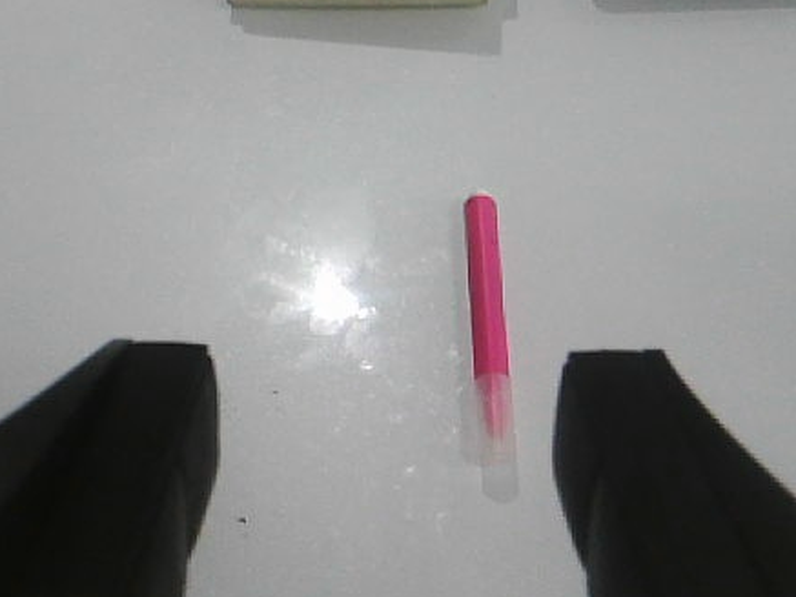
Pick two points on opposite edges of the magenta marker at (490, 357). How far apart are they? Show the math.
Real size ≈ 12.5 cm
Endpoints: (480, 195), (497, 464)
Size in the image = √((497 − 480)² + (464 − 195)²) = 270 px
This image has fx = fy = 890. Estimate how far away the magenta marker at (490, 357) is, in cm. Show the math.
Depth = focal length × real size ÷ size in the image = 890 × 12.5 ÷ 270 = 41.2 cm
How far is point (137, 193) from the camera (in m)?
0.454
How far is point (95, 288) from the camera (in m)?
0.423
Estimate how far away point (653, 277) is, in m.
0.421
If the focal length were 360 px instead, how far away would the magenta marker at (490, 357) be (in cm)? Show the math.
Depth = focal length × real size ÷ size in the image = 360 × 12.5 ÷ 270 = 16.7 cm
